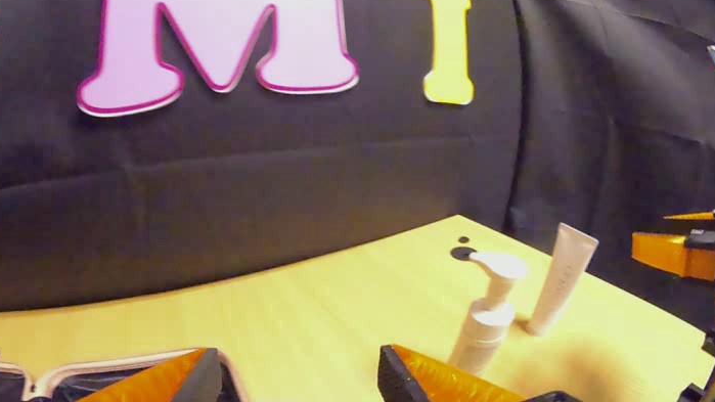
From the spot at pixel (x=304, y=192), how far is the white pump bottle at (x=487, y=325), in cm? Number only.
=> 31.6
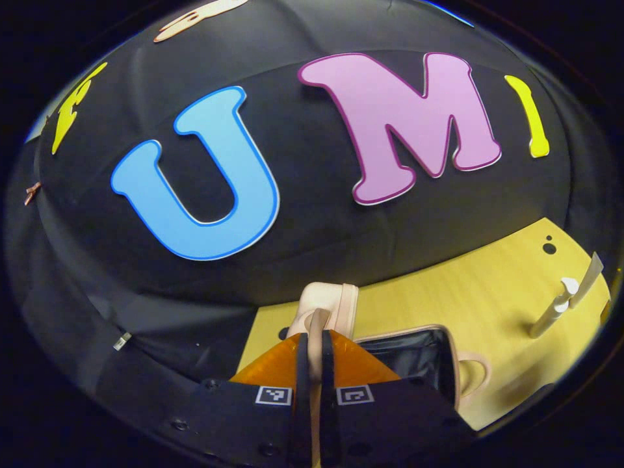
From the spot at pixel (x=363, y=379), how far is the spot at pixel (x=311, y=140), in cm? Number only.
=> 34.1
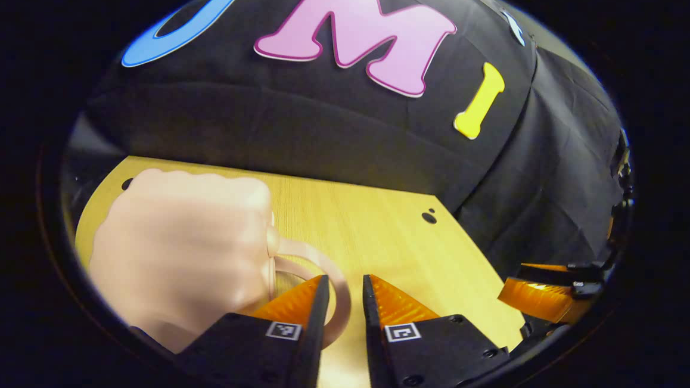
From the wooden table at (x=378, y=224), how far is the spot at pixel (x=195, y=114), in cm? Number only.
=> 49.6
